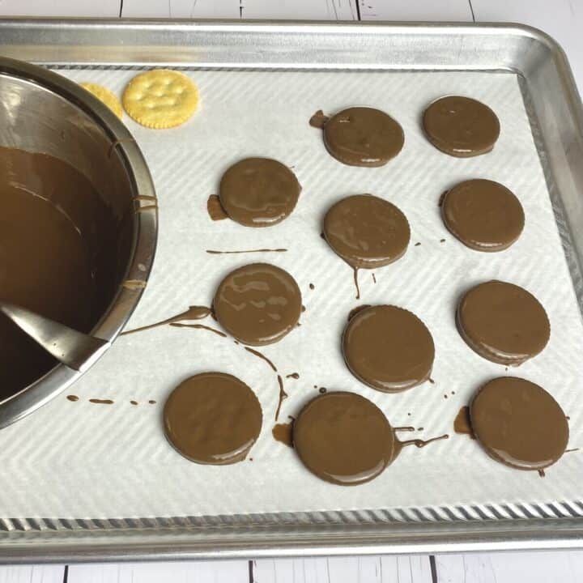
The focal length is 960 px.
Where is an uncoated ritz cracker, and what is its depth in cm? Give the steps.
Pixel: (160, 99)
Edges: (122, 100), (197, 97)
Size in the image = sqrt((197 - 122)^2 + (100 - 97)^2) = 75 px
Real size: about 4.7 cm
Distance from the camera = focal length * real size / size in the image = 960 * 4.7 / 75 = 60.2 cm
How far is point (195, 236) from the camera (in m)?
0.560
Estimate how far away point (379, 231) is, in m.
0.563
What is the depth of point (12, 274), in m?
0.499
